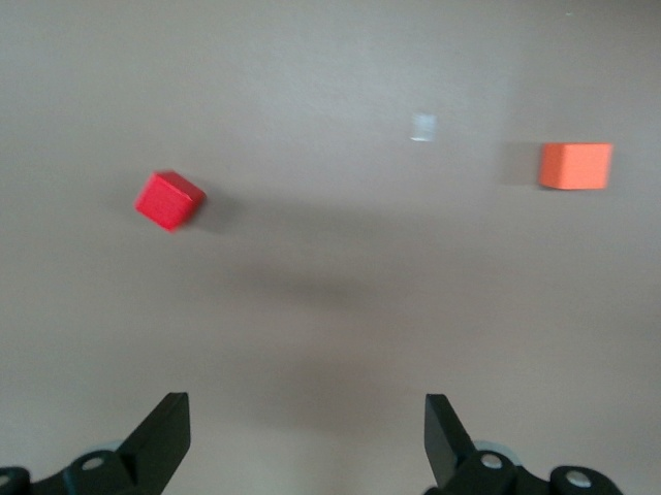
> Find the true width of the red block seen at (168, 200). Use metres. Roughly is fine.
0.06 metres wide.
